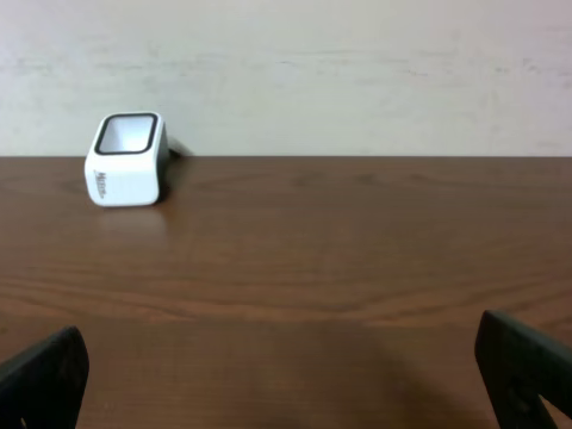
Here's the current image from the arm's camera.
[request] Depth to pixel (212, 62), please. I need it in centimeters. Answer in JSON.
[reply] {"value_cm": 53.2}
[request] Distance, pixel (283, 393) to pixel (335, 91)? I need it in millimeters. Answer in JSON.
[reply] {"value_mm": 415}
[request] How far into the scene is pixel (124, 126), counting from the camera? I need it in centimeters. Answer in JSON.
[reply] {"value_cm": 49.0}
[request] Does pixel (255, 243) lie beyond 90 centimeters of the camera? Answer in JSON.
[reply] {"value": false}
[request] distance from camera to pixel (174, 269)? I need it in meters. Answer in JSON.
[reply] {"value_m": 0.376}
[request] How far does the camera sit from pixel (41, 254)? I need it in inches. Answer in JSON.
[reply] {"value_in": 15.6}
